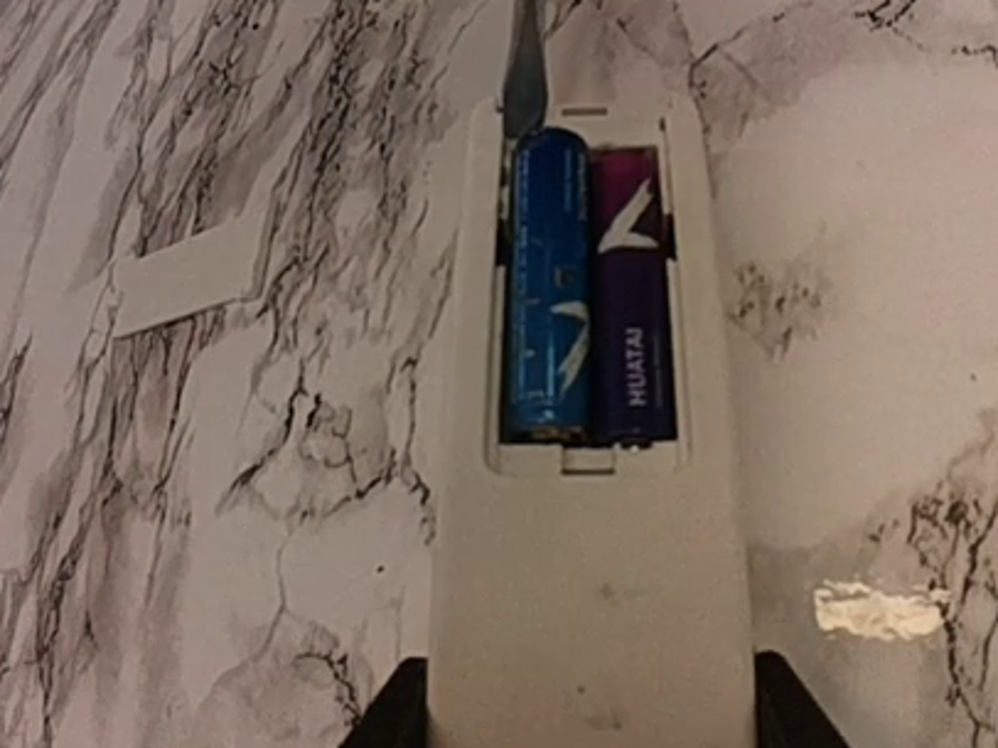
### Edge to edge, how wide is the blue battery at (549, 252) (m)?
~0.011 metres

